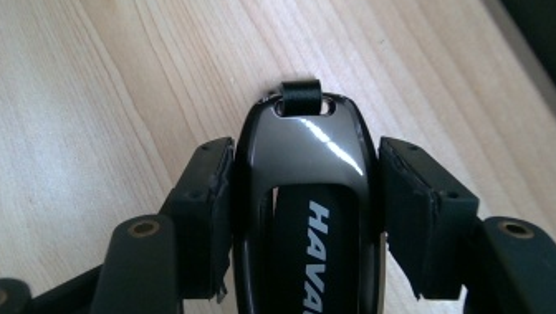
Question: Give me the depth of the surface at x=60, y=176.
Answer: The depth of the surface at x=60, y=176 is 16.2 cm.

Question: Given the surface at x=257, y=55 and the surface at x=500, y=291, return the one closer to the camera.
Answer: From the camera's viewpoint, the closer of the surface at x=257, y=55 and the surface at x=500, y=291 is the surface at x=500, y=291.

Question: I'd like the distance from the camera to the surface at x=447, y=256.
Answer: The range from the camera to the surface at x=447, y=256 is 7.2 cm.

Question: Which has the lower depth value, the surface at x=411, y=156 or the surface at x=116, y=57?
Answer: Of the surface at x=411, y=156 and the surface at x=116, y=57, the lower depth value goes to the surface at x=411, y=156.

